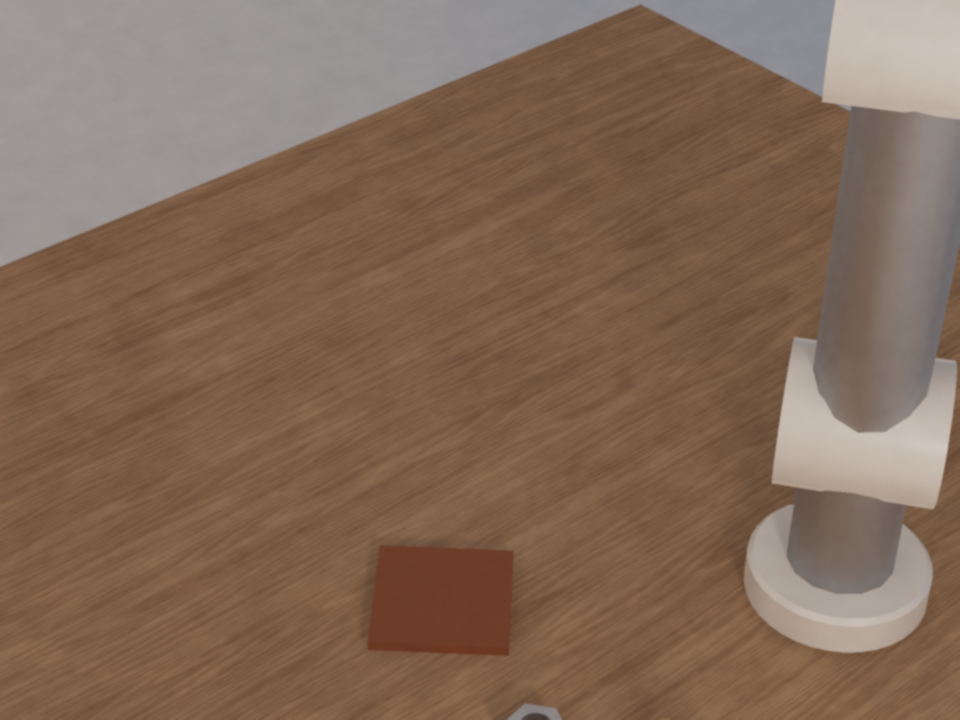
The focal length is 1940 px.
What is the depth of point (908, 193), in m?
1.18
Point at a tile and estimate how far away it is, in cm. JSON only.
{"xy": [442, 600], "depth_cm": 146.8}
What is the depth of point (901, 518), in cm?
142.2
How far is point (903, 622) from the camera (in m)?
1.44
